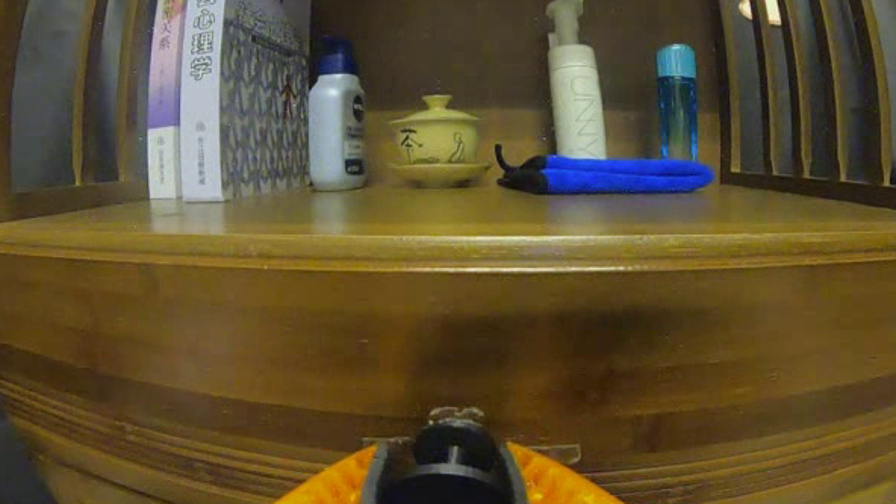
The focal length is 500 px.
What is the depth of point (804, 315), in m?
0.148
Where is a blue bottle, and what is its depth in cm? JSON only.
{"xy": [677, 105], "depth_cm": 38.9}
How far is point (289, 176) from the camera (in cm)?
41.9
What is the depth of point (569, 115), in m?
0.411
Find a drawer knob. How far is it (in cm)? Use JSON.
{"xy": [445, 494], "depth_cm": 11.8}
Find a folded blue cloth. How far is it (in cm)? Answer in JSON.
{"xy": [609, 173], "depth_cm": 32.8}
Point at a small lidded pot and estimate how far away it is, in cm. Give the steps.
Position in the image: (436, 138)
Edge pixels: (392, 140), (480, 140)
Apparent size = 480 - 392 = 88 px
True size ≈ 7.1 cm
Depth = focal length · true size / apparent size = 500 · 7.1 / 88 = 40.3 cm
